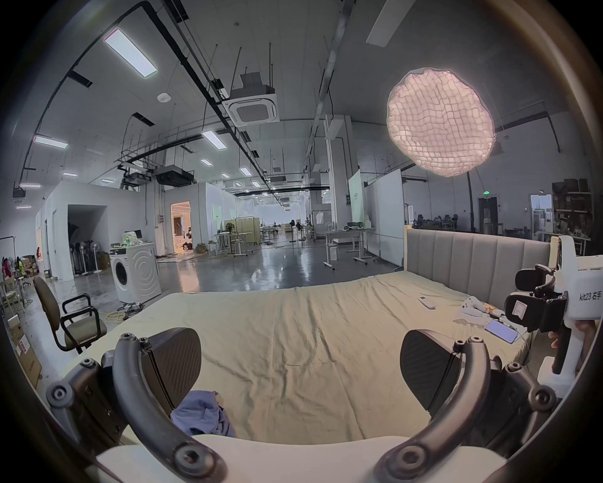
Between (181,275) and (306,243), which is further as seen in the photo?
(306,243)

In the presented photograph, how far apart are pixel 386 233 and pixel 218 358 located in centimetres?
365.2

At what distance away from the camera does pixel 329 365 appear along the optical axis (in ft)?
1.615

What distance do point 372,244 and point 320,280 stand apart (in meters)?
2.102

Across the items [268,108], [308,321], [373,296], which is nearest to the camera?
[308,321]

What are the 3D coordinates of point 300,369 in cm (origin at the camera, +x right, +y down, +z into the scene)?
(-0.5, 40.9, 48.0)

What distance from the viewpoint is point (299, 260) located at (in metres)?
4.639

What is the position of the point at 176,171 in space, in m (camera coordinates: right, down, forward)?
(-4.716, -2.684, 5.351)

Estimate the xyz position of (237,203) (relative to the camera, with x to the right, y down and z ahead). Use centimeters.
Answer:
(-295.1, -178.3, 772.1)

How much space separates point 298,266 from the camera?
3.955m

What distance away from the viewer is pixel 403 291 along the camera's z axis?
97.9 centimetres

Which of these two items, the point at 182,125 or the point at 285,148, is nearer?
the point at 182,125

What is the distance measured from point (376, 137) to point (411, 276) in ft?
25.569

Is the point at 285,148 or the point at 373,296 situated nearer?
the point at 373,296

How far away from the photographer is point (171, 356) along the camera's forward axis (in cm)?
6.1

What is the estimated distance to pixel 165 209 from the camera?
631.2cm

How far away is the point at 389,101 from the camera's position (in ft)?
3.136

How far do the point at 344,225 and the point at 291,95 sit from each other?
194.24 inches

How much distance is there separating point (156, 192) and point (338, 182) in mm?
7516

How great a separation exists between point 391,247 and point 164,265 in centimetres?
638.9

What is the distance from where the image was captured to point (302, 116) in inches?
230.72

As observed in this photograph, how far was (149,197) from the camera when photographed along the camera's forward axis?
5584 mm

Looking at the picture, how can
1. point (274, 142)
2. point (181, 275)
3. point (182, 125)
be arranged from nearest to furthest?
point (181, 275)
point (182, 125)
point (274, 142)
